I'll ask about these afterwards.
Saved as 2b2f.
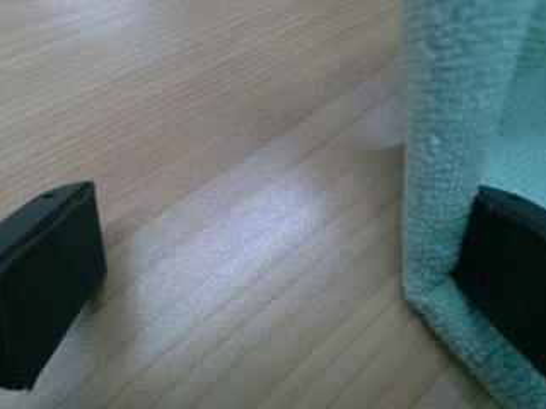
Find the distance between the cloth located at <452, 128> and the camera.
2.8 inches
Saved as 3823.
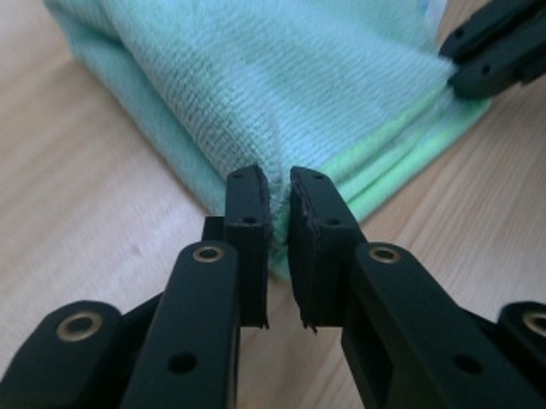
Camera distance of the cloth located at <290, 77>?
4.3 inches
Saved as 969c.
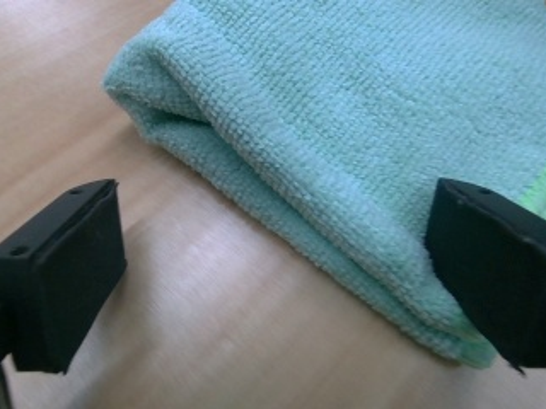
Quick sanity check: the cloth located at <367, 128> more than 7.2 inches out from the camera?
no
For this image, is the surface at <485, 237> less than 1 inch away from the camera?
no
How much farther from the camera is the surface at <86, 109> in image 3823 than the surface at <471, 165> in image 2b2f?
2.2 inches
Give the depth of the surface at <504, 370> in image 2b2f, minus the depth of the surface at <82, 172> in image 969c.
-1.2 inches
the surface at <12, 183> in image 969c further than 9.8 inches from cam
no
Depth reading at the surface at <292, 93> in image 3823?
4.3 inches
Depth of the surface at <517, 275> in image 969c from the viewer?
2.7 inches
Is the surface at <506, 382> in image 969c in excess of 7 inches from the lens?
no
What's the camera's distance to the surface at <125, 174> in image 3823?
4.9 inches
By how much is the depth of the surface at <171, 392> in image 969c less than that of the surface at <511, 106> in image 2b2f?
1.0 inches
